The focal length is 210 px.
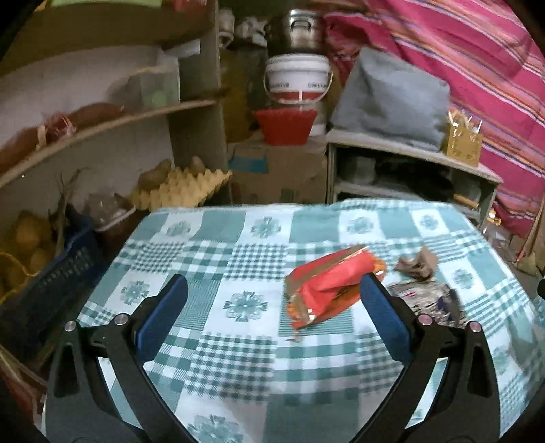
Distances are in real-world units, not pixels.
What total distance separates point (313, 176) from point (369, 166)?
0.304 meters

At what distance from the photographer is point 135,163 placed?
24.23 inches

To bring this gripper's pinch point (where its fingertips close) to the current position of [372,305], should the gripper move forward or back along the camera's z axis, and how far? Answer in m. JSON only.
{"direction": "back", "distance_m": 0.040}

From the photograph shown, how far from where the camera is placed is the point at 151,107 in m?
0.444

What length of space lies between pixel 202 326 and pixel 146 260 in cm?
16.0

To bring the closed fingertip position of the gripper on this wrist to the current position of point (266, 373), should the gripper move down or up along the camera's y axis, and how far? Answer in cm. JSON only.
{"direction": "down", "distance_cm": 10.9}

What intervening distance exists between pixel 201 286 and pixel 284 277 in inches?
4.21

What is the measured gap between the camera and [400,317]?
0.066 metres

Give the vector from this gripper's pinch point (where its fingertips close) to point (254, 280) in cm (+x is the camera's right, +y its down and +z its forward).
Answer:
(-2.3, 4.5, 12.6)

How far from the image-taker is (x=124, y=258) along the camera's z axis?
289 mm

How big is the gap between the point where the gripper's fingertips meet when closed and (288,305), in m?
0.098

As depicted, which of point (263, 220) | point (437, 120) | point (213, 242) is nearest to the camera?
point (213, 242)

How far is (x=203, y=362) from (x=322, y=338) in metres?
0.121

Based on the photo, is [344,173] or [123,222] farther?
[344,173]

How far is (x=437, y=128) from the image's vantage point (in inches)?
21.92

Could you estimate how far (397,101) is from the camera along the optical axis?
591mm

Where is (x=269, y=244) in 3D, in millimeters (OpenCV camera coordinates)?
(-4, 41, 316)

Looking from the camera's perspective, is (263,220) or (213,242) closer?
(213,242)

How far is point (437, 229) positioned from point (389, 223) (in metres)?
0.111

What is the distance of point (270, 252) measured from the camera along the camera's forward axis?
0.299m

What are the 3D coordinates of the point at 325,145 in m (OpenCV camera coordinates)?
(0.185, -0.250, 0.693)

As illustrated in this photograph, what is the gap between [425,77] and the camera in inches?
19.30

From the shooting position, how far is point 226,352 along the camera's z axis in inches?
6.79

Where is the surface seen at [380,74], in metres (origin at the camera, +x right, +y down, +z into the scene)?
(0.407, -0.535, 0.577)

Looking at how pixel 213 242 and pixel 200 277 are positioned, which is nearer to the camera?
pixel 200 277

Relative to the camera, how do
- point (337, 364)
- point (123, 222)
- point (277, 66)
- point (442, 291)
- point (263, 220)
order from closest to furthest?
point (337, 364), point (442, 291), point (263, 220), point (123, 222), point (277, 66)

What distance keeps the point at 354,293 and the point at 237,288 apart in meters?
0.141
